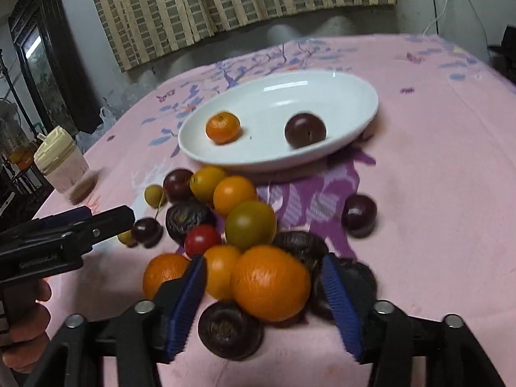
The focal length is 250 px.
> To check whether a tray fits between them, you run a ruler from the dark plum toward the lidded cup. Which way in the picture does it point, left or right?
left
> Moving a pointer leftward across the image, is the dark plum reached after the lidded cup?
no
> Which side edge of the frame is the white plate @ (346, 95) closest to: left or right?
right
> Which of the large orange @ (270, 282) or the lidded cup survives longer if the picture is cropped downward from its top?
the large orange
